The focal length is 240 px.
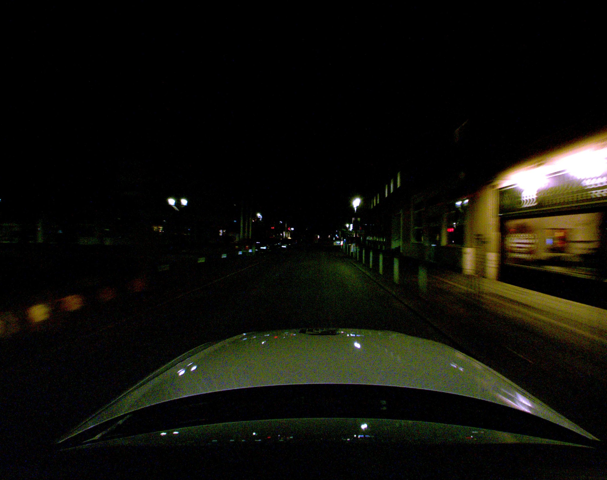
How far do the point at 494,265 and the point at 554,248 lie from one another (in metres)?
1.83

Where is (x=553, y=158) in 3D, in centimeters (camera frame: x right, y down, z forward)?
(643, -206, 585)

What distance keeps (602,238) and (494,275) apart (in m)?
3.61

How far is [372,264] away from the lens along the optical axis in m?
13.6

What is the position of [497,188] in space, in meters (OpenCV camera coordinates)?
(6.69, -1.75, 7.97)

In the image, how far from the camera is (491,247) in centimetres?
814

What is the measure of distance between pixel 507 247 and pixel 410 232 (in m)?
9.88

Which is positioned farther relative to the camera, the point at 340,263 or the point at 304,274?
the point at 340,263

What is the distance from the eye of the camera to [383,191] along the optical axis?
2797 cm

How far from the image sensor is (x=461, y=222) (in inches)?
418

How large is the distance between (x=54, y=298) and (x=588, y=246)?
1130cm

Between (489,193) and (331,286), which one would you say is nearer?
(331,286)

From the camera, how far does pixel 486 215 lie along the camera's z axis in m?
8.54

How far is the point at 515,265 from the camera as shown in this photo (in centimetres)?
715

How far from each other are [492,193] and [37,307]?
12.3 m

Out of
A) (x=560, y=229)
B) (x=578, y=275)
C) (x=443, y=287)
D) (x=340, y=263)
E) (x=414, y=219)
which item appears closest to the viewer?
(x=578, y=275)

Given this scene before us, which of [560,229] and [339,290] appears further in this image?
[560,229]

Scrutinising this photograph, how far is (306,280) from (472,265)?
6.69 meters

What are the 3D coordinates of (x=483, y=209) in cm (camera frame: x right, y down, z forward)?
(678, -111, 874)

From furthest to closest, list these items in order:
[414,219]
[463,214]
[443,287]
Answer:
[414,219], [463,214], [443,287]

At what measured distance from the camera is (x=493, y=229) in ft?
26.7

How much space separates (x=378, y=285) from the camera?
7.62 metres

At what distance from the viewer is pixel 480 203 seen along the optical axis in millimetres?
8930
